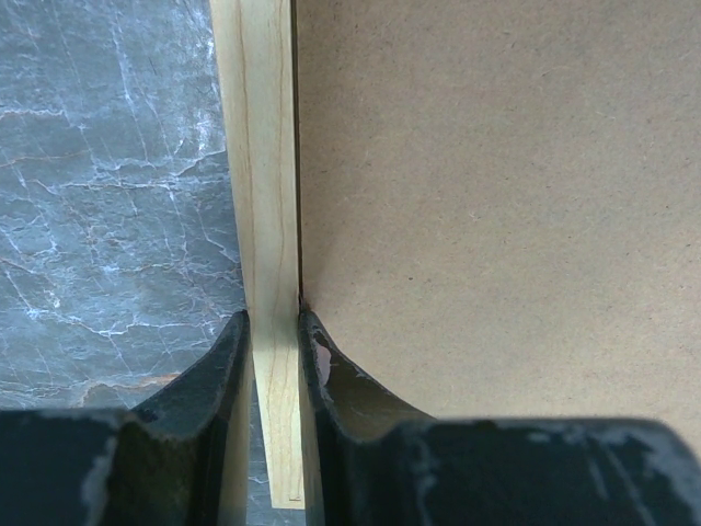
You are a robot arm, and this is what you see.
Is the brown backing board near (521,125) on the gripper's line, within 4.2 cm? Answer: No.
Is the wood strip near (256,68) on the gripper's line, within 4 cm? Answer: No.
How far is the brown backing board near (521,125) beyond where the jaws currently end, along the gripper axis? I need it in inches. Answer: 0.7
